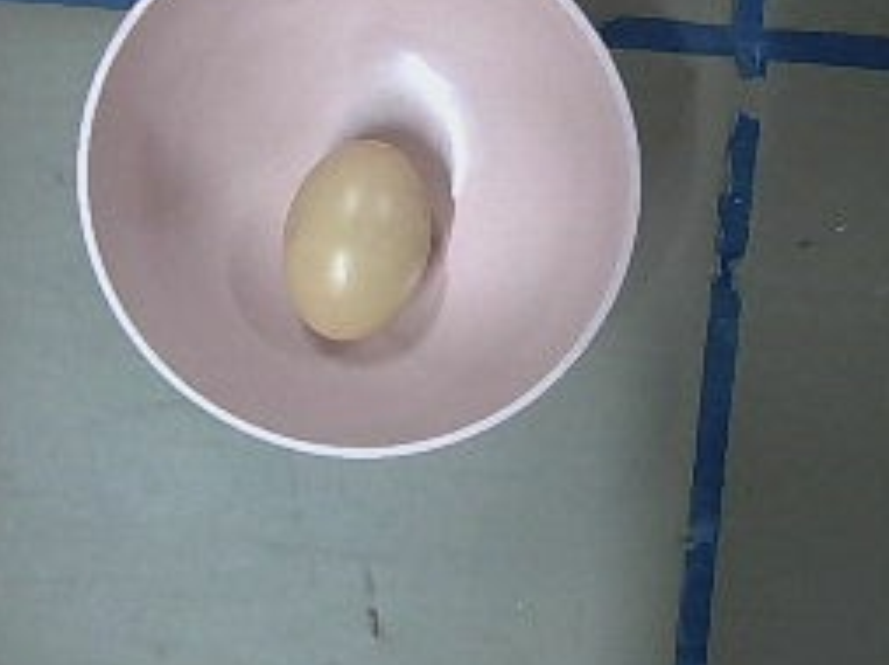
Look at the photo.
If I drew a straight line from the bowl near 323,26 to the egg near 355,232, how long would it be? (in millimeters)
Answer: 66 millimeters.
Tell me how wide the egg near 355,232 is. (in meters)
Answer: 0.042 meters.
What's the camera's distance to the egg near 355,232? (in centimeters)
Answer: 46.3 centimeters.
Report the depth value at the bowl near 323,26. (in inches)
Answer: 19.0 inches.
